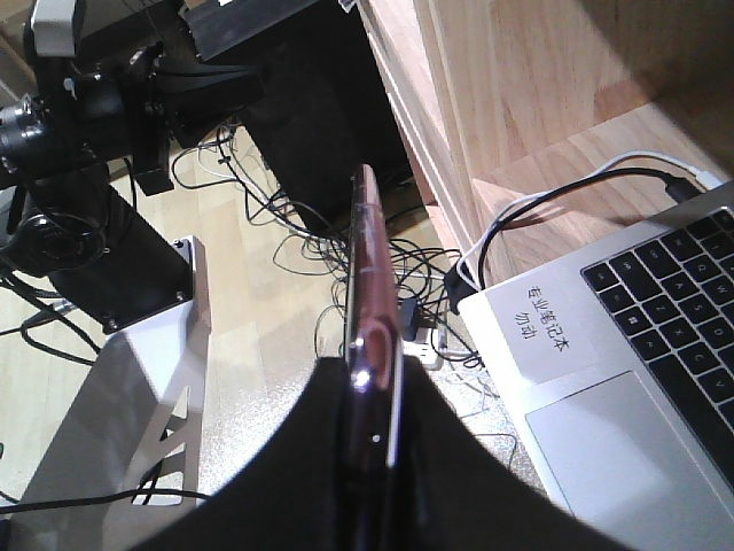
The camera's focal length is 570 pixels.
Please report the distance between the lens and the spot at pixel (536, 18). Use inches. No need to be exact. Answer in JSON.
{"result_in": 16}
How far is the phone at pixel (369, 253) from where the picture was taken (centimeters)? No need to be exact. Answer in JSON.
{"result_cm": 12}
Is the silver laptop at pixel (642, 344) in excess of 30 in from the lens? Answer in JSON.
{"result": false}
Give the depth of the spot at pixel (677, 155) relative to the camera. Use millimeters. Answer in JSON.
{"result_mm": 449}
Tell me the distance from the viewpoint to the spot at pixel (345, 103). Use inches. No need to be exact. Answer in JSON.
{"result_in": 53}
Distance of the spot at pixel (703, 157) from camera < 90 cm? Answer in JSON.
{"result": true}
